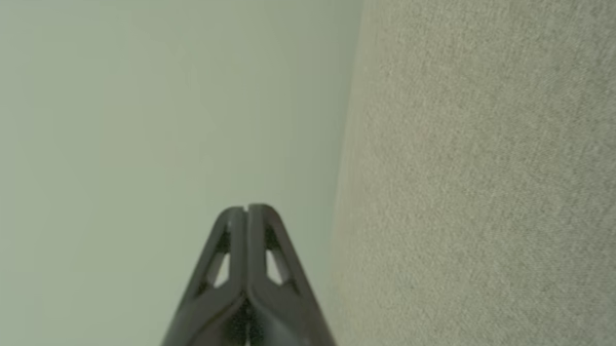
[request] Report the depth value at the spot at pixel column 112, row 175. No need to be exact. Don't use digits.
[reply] Eighty-three centimetres
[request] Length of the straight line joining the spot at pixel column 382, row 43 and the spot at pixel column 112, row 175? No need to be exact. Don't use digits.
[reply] Sixty centimetres
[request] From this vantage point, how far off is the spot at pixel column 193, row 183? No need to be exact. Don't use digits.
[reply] Eighty-seven centimetres
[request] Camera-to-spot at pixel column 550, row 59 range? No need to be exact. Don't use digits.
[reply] Twenty centimetres
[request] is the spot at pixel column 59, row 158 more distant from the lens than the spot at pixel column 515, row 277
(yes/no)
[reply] Yes
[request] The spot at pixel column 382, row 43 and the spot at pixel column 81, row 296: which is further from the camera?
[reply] The spot at pixel column 81, row 296
